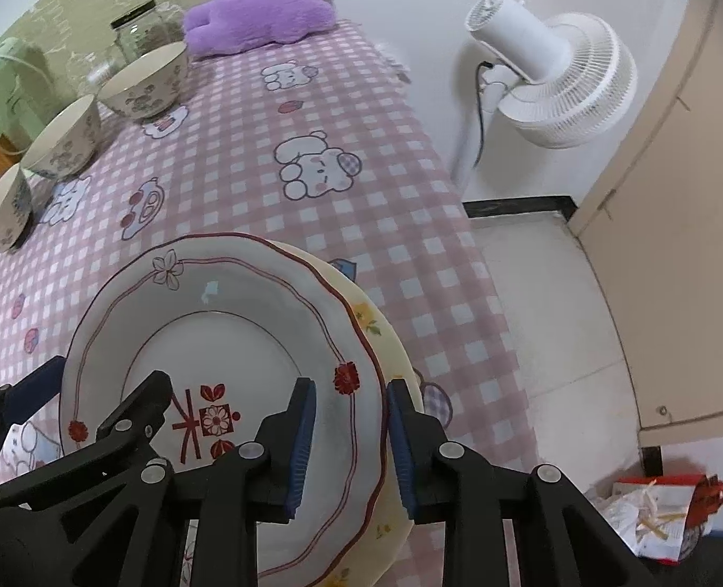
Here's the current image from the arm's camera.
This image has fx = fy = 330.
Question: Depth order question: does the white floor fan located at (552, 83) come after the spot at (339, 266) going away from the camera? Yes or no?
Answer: yes

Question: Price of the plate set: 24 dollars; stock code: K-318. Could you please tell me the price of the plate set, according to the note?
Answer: 24 dollars

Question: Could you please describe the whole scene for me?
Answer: A surface covered with a pink and white checked cloth with cartoon animals holds stacked plates, several patterned bowls, a glass jar and a fluffy purple item. A white fan stands near the wall on the right, above a pale tiled floor. Black gripper parts are visible in the foreground.

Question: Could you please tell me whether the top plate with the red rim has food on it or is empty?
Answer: It is empty.

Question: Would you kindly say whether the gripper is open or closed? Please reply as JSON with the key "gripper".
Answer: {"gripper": "open"}

